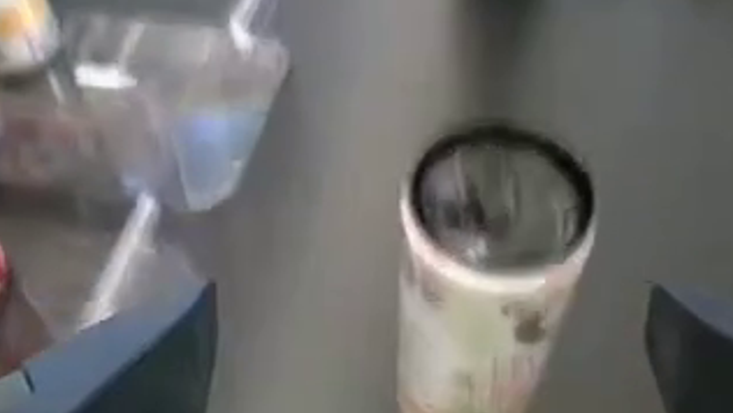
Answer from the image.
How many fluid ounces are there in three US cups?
Three US cups equal 24 US fluid ounces.
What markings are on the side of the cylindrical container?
Its pale side has blurry darker patches and some pinkish marks toward the bottom.
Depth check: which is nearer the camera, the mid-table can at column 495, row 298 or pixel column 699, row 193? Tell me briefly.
The mid-table can at column 495, row 298 is closest.
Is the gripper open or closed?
It is open.
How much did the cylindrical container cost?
The photo can't tell us that.
